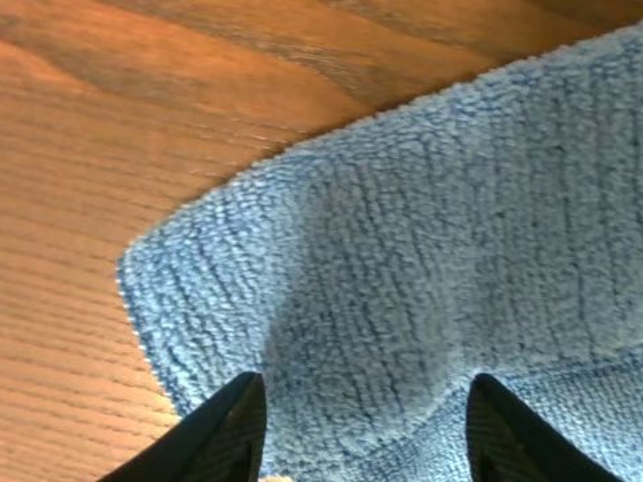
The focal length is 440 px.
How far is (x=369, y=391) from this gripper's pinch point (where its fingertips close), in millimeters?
14

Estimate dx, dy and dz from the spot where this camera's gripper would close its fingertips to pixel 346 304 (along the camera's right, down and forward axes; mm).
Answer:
(-2, -18, 10)

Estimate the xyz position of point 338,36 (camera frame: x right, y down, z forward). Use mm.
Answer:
(4, -48, 102)

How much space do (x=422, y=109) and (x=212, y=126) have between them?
2.02 inches

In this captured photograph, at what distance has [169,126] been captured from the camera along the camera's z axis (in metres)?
0.11

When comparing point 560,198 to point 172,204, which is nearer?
point 560,198

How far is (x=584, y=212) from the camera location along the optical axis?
93 millimetres

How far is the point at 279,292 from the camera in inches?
4.25

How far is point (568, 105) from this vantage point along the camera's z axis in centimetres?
9.0

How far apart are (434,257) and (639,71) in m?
0.06

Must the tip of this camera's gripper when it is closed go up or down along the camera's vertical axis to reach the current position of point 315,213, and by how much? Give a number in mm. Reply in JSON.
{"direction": "up", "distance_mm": 40}

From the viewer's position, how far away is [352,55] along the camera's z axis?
102 mm

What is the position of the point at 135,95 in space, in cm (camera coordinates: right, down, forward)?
(-4.5, -3.6, 11.2)

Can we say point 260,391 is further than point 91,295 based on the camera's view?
No

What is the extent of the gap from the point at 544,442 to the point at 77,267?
117 millimetres

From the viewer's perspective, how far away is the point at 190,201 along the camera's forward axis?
11.4 cm

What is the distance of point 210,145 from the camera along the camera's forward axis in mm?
111

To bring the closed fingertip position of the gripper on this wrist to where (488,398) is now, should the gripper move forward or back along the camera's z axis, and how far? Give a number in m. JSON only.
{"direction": "back", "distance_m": 0.017}

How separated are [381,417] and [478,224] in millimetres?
54

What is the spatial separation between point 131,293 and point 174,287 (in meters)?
0.01

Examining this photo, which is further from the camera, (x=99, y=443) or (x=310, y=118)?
(x=99, y=443)

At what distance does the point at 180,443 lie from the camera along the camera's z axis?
0.212 feet

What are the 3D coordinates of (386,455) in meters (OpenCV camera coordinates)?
(0.017, 0.055, 0.111)

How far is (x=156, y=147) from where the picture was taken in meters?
0.11

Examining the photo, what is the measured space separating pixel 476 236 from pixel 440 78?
0.04 meters
